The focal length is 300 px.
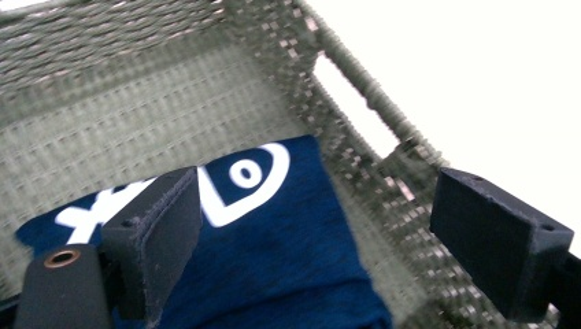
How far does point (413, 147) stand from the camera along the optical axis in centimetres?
16.1

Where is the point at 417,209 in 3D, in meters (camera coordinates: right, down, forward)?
(0.081, 0.028, 0.189)

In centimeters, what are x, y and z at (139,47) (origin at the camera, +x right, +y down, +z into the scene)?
(-14.8, -11.5, 28.9)

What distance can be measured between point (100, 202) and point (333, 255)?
182 millimetres

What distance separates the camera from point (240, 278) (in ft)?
0.71

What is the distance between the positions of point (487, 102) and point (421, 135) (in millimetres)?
226

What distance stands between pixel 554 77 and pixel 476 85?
0.11 meters

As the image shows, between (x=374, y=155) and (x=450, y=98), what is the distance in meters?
0.17

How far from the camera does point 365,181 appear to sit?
228mm

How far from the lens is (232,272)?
0.717 feet

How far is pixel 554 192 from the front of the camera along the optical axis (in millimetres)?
287

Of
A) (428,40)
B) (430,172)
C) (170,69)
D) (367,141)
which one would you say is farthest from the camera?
(428,40)

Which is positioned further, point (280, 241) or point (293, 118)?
point (293, 118)

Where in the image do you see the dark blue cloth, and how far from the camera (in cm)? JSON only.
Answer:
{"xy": [274, 252], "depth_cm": 22.5}

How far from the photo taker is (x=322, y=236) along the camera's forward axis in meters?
0.23

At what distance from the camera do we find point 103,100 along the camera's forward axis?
0.878 feet

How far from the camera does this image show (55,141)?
0.25 meters

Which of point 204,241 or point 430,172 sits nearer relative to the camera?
point 430,172
